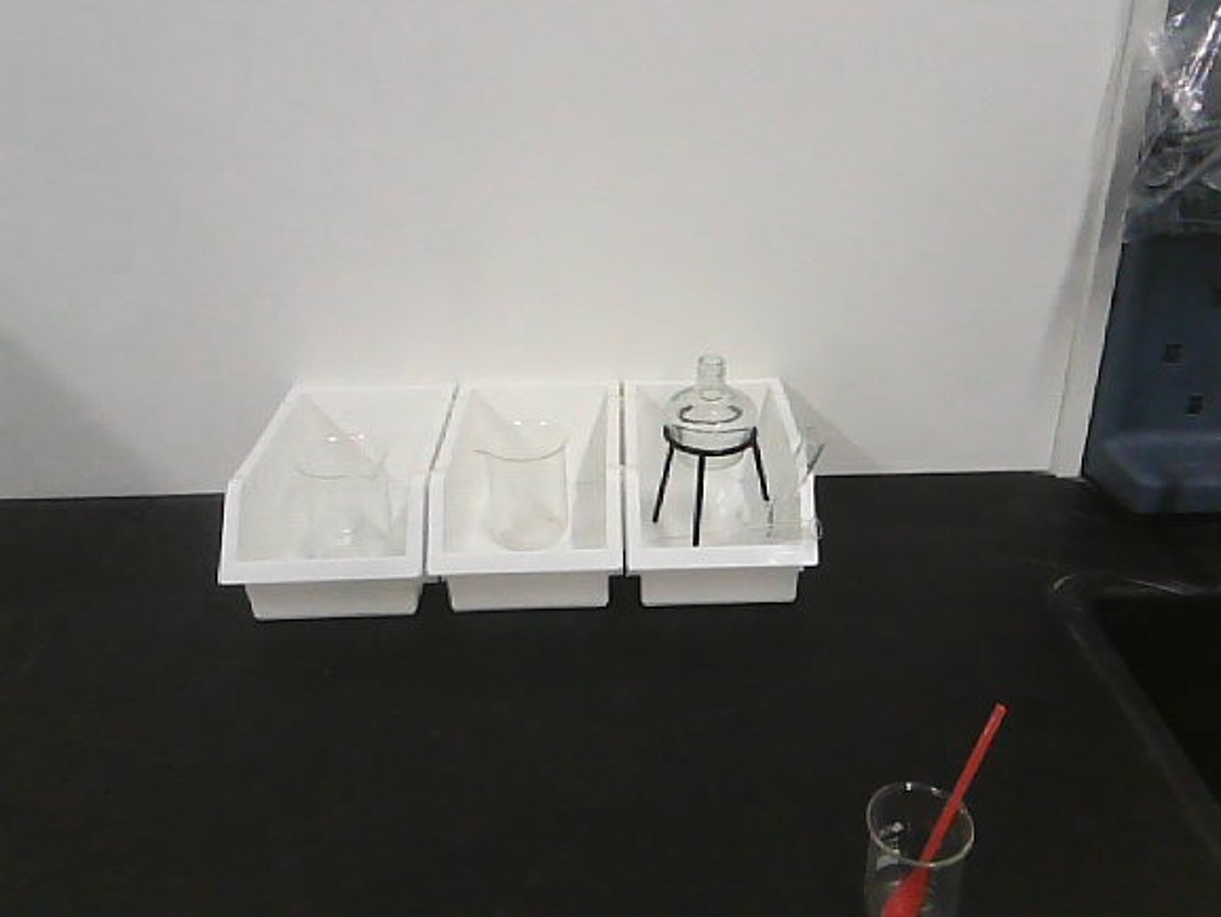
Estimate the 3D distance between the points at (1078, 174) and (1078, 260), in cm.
8.2
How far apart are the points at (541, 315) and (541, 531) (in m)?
0.203
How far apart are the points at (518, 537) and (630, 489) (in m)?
0.152
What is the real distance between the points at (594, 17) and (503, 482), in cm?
42.9
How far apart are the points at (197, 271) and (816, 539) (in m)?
0.611
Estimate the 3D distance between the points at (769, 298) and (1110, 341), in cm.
33.3
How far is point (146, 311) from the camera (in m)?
0.963
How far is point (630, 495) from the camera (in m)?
0.842
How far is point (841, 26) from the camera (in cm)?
89.2
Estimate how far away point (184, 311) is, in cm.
97.0
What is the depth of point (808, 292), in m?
0.984
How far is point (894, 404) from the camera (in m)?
1.036
